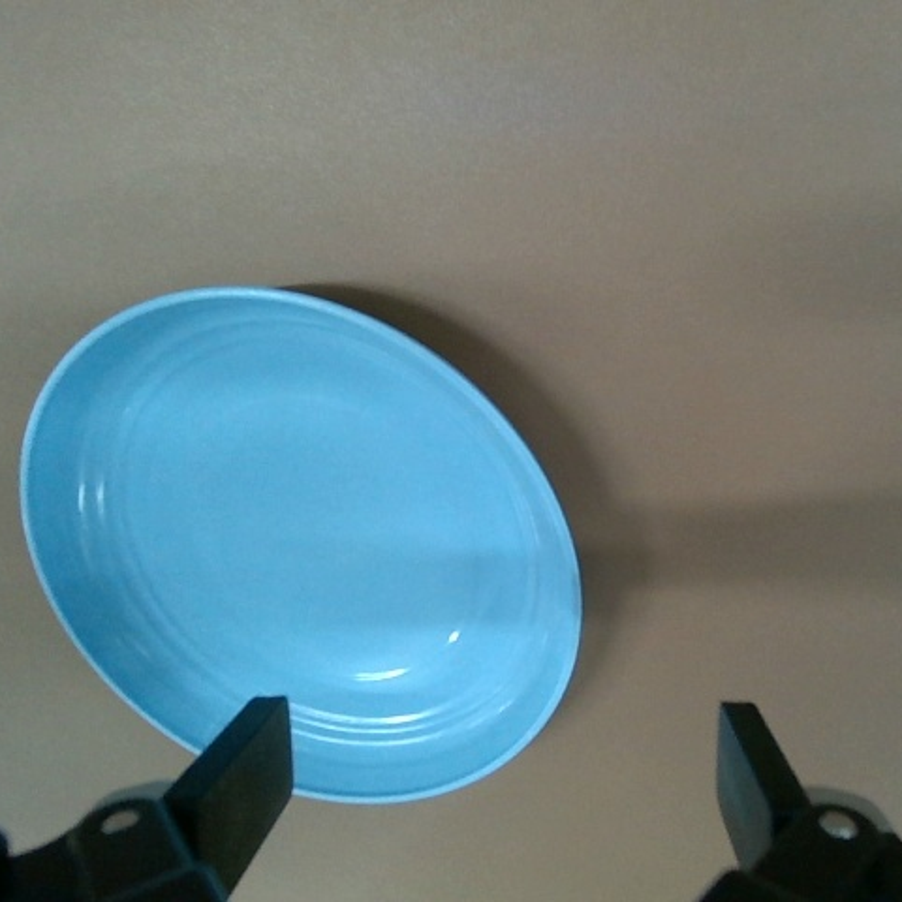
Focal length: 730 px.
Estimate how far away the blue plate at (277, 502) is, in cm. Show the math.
Real span ≈ 19.6 cm
Edge pixels: (27, 430), (574, 652)
Apparent span = √((574 − 27)² + (652 − 430)²) = 590 px
Distance from the camera = focal length × real span / apparent span = 730 × 19.6 / 590 = 24.3 cm
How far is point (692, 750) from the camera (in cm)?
28.1
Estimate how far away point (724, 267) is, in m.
0.21
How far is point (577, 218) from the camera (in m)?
0.21
